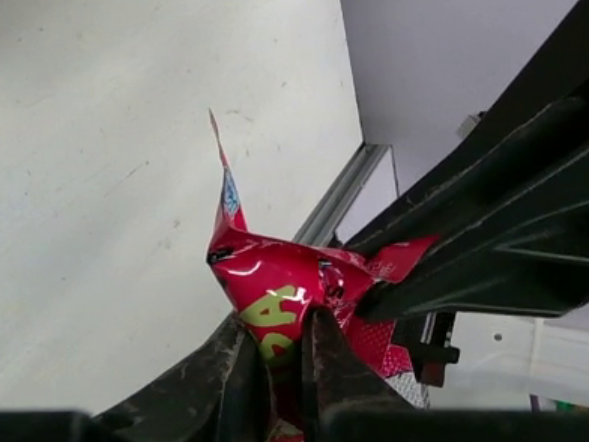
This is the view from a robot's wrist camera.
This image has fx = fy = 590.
pixel x=283, y=152 depth (from camera) (m)	0.518
pixel x=226, y=406-pixel x=9, y=340 closer to camera	pixel x=226, y=406
pixel x=362, y=84-pixel x=152, y=173 closer to camera	pixel x=152, y=173
